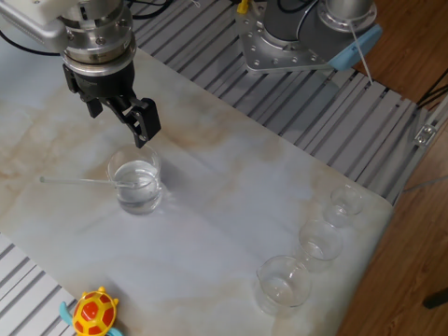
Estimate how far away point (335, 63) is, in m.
0.894
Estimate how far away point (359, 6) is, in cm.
78.1
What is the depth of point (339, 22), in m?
0.827
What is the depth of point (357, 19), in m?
0.809
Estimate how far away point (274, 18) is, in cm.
96.0
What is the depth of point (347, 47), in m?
0.856
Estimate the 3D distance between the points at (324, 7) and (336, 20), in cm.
3.8
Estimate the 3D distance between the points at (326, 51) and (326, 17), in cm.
7.8
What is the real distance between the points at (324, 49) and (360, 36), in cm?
7.8
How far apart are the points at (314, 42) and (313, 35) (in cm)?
1.6
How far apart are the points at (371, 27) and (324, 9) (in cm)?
9.9
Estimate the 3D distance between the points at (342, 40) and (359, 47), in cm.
3.6
